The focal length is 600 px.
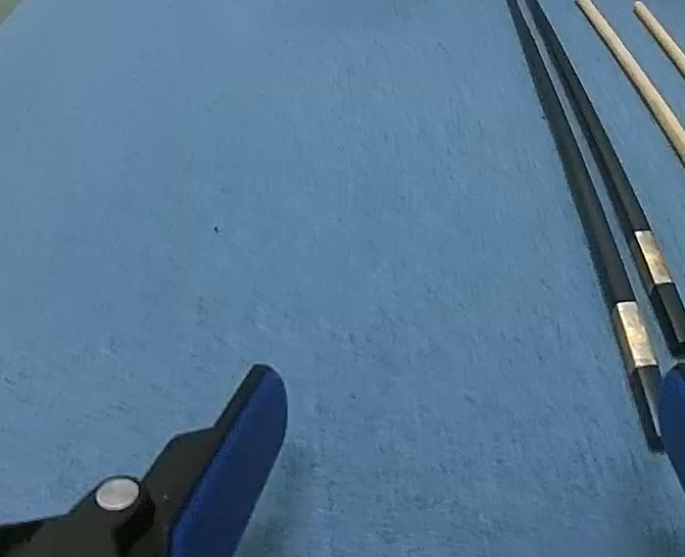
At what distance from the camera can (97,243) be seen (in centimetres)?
19.4

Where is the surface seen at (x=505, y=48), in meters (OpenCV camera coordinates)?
(0.069, -0.101, 0.245)

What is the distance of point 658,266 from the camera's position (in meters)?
0.158

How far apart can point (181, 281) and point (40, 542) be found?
109 millimetres

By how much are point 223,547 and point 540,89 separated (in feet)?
0.662

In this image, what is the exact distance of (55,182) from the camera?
0.217m

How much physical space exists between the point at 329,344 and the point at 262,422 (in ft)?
0.164

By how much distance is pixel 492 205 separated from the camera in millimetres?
186

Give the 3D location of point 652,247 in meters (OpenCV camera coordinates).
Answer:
(0.092, -0.008, 0.162)

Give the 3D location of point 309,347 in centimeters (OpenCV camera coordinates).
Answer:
(-0.9, 1.8, 16.1)

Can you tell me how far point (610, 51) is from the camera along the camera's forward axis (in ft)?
0.785

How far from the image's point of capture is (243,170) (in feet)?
0.685

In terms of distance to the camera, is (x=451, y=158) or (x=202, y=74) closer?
(x=451, y=158)

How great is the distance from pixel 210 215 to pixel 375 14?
144mm

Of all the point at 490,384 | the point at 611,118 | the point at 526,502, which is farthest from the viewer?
the point at 611,118

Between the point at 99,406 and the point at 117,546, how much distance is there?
0.298 ft

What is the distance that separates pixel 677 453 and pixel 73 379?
0.154 m

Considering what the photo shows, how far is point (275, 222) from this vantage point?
191 mm

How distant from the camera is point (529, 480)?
0.427 feet

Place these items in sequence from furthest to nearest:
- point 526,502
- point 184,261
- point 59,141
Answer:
point 59,141 → point 184,261 → point 526,502

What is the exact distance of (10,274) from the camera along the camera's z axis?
19.0cm

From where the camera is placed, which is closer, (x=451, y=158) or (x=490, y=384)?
(x=490, y=384)

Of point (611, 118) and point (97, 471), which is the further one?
point (611, 118)
